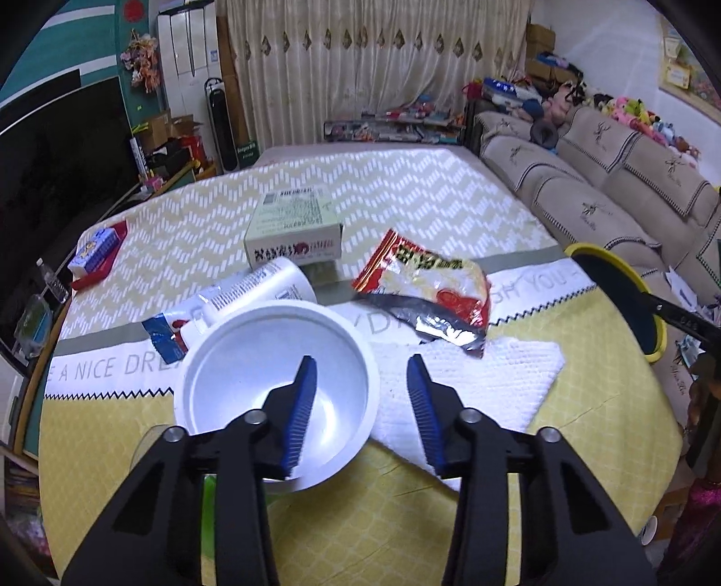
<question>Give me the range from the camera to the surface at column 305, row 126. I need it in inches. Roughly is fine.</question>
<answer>90</answer>
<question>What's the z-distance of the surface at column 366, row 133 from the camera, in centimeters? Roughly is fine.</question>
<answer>213</answer>
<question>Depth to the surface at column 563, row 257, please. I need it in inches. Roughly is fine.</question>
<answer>10</answer>
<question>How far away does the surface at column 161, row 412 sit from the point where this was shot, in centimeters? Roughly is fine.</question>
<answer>14</answer>
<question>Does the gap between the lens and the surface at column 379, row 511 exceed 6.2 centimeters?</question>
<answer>Yes</answer>
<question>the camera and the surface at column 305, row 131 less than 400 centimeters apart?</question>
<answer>Yes</answer>
